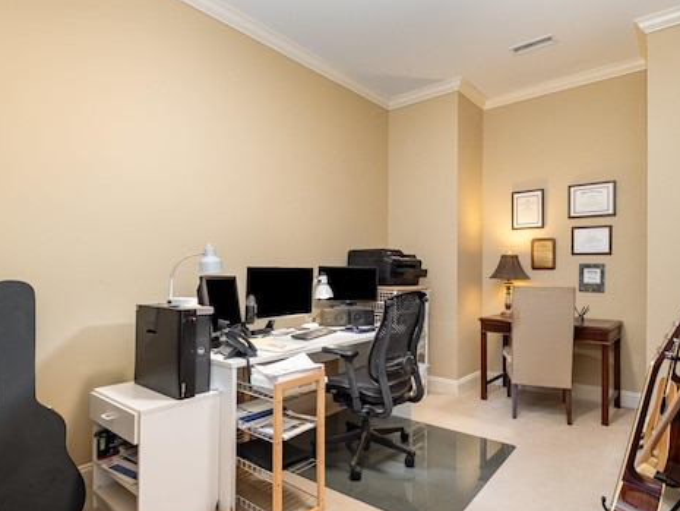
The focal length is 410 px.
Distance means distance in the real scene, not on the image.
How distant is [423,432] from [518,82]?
133 inches

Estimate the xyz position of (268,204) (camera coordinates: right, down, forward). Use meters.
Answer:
(-0.54, -0.39, 3.27)

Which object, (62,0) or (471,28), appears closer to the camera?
(62,0)

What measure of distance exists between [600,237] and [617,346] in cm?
99

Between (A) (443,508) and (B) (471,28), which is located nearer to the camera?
(A) (443,508)

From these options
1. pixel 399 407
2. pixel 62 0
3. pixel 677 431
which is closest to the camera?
pixel 677 431

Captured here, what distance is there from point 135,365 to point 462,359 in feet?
9.47

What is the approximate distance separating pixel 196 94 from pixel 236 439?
85.0 inches

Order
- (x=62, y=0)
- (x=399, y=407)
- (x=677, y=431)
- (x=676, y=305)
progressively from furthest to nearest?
(x=399, y=407) > (x=676, y=305) > (x=62, y=0) > (x=677, y=431)

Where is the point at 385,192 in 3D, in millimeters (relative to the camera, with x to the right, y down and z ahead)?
(499, -668, 4467)

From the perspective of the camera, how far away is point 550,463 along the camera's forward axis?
245cm

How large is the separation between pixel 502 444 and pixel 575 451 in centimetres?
46

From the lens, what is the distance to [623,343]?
3.53 meters

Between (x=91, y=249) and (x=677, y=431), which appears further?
(x=91, y=249)

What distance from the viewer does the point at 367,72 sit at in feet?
12.8

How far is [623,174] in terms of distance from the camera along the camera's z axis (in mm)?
3582

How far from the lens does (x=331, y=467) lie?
8.42 feet

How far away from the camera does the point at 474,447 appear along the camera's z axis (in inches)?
108

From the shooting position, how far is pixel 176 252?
8.85 feet

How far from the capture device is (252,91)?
3.19 metres

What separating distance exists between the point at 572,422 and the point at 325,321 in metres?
2.12

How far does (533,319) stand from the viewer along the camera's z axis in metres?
3.17

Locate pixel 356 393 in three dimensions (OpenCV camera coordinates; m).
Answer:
(0.10, 0.81, 2.41)
